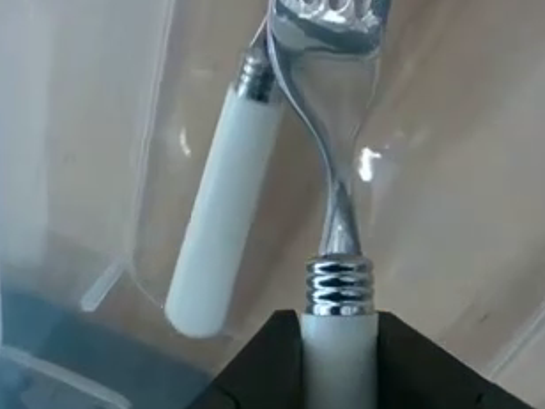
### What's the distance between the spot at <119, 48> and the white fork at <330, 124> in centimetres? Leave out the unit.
6.6

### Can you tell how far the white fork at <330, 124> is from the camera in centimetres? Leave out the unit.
10.5

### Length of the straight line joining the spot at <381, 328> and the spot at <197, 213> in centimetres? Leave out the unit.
7.1

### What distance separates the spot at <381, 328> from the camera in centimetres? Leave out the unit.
9.4

